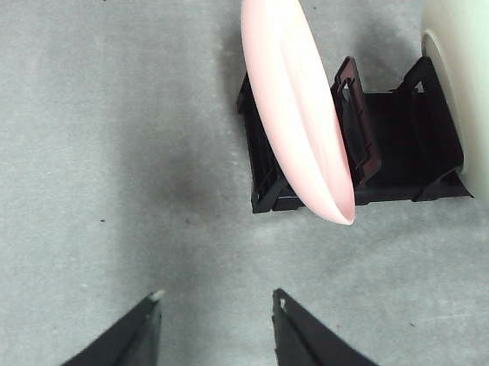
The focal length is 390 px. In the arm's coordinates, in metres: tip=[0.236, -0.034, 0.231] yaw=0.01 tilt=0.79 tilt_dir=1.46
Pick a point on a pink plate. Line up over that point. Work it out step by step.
Pink plate: at (299, 151)
Going straight down, the gripper lands at: (188, 354)
Gap right in the picture ≈ 0.054 m
Gap up in the picture ≈ 0.100 m
Picture right, in the arm's axes = (cos(yaw), sin(yaw)) = (cos(0.01), sin(0.01)) = (1.000, 0.010)
Picture up, in the arm's axes = (-sin(yaw), cos(yaw)) = (-0.010, 1.000)
Move = gap right · picture right + gap up · picture up = 0.054 · (1.000, 0.010) + 0.100 · (-0.010, 1.000) = (0.053, 0.101) m
Target = tip + move = (0.236, -0.034) + (0.053, 0.101) = (0.289, 0.067) m
Distance to move = √(0.053² + 0.101²) = 0.114 m
Lined up to begin with (within 0.02 m)? 0.114 ≥ 0.02, so no
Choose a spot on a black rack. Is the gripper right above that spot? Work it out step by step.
Black rack: at (405, 155)
Going straight down, the gripper lands at: (188, 354)
Gap right in the picture ≈ 0.203 m
Gap up in the picture ≈ 0.180 m
Picture right, in the arm's axes = (cos(yaw), sin(yaw)) = (cos(0.01), sin(0.01)) = (1.000, 0.010)
Picture up, in the arm's axes = (-sin(yaw), cos(yaw)) = (-0.010, 1.000)
Move = gap right · picture right + gap up · picture up = 0.203 · (1.000, 0.010) + 0.180 · (-0.010, 1.000) = (0.201, 0.182) m
Target = tip + move = (0.236, -0.034) + (0.201, 0.182) = (0.437, 0.148) m
Distance to move = √(0.201² + 0.182²) = 0.271 m
Lined up (within 0.02 m)? 0.271 ≥ 0.02, so no
